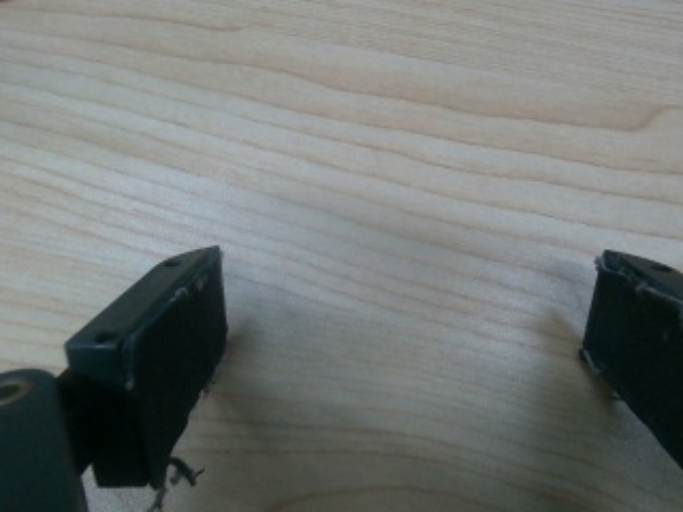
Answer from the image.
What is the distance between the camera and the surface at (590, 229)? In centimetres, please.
12.0 cm
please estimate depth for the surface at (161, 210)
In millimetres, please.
123 mm
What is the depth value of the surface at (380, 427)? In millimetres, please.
100 mm
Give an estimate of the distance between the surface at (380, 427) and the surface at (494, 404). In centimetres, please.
2.6 cm
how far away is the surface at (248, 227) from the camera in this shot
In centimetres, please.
12.1 cm
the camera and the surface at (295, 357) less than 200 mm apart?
yep
